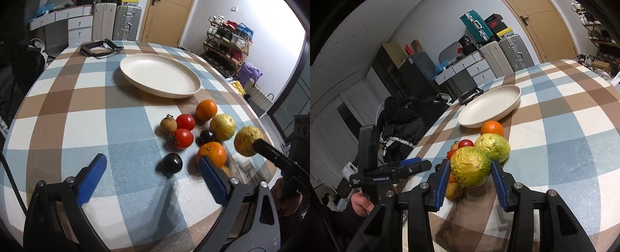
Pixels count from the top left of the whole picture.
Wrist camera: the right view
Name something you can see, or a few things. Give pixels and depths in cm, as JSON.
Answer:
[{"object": "wrinkled yellow-green fruit", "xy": [471, 170], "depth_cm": 10.0}, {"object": "small orange-brown fruit", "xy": [454, 191], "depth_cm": 15.2}]

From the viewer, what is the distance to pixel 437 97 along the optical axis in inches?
46.26

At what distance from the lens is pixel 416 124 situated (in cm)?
76.1

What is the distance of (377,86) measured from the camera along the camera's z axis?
94.11 inches

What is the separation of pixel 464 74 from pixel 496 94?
2148 millimetres

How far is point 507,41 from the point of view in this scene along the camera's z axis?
4.079 feet

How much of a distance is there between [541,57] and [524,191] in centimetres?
248.2

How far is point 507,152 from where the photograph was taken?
0.514 ft

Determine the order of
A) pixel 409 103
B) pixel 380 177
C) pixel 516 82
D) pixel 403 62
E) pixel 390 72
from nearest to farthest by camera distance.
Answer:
pixel 380 177 < pixel 516 82 < pixel 409 103 < pixel 403 62 < pixel 390 72

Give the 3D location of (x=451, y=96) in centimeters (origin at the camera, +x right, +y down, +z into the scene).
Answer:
(-39.7, -76.9, 235.4)

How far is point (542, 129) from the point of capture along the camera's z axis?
17.5 cm

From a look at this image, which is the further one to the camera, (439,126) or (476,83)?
(476,83)

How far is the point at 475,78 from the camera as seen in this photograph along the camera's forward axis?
1.798 metres

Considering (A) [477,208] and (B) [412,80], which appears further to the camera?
(B) [412,80]

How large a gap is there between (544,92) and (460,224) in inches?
12.95

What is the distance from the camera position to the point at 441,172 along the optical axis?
0.302 feet

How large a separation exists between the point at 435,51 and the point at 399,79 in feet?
3.523

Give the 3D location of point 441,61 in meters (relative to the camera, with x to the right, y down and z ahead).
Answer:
(-0.614, -1.527, 2.100)
